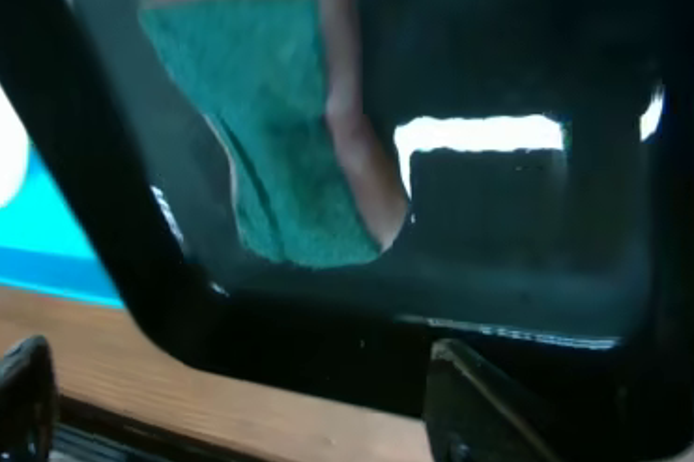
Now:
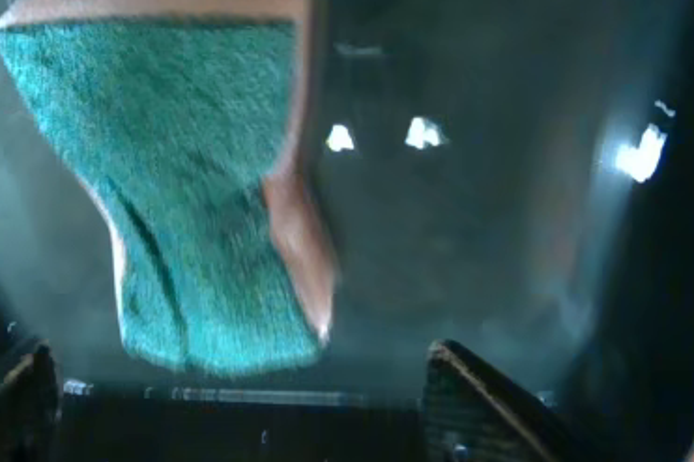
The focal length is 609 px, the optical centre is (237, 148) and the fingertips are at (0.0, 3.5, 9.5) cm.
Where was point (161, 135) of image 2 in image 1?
[238, 76]
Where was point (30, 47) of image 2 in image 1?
[155, 18]
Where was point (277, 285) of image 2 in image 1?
[341, 199]
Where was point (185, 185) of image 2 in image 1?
[261, 114]
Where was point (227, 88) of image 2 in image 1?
[276, 41]
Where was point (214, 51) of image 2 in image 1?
[264, 15]
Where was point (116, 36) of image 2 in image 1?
[205, 9]
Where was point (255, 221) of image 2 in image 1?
[320, 146]
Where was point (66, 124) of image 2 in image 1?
[182, 71]
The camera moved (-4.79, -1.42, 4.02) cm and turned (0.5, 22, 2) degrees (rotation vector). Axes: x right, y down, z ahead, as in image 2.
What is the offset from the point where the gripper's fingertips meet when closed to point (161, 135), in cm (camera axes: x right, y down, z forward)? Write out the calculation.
Match in image 1: (238, 76)
Lens distortion: small
Corrected for the turn = (238, 76) rotated by (-0.5, -22, -2) degrees = (-10, 80)
Parallax in x = -10 − 161 = -171 px
Pixels from centre = -10 − 237 = -247 px
Depth = (focal length × move right − pixels from centre × move ahead) / parallax = (609 × (-4.79) − (-247) × 4.02) / (-171) = (-2917.11 − (-992.94)) / (-171) = -1924.17 / (-171) = 11.3 cm
Right of the camera = (x − centre x) × depth / focal length = (161 − 237) × 11.3 / 609 = -1.4 cm
Down from the camera = (y − centre y) × depth / focal length = (135 − 148) × 11.3 / 609 = -0.2 cm
From the fingertips = (right, down, depth) − fingertips = (-1.4, -0.2, 11.3) − (0.0, 3.5, 9.5) = (-1.4, -3.7, 1.8) cm
Between the fingers? no
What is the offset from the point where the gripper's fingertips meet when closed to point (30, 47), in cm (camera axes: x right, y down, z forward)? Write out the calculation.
Match in image 1: (155, 18)
Lens distortion: small
Corrected for the turn = (155, 18) rotated by (-0.5, -22, -2) degrees = (-115, 13)
Parallax in x = -115 − 30 = -145 px
Pixels from centre = -115 − 237 = -352 px
Depth = (focal length × move right − pixels from centre × move ahead) / parallax = (609 × (-4.79) − (-352) × 4.02) / (-145) = (-2917.11 − (-1415.04)) / (-145) = -1502.07 / (-145) = 10.4 cm
Right of the camera = (x − centre x) × depth / focal length = (30 − 237) × 10.4 / 609 = -3.5 cm
Down from the camera = (y − centre y) × depth / focal length = (47 − 148) × 10.4 / 609 = -1.7 cm
From the fingertips = (right, down, depth) − fingertips = (-3.5, -1.7, 10.4) − (0.0, 3.5, 9.5) = (-3.5, -5.2, 0.9) cm
Between the fingers? no
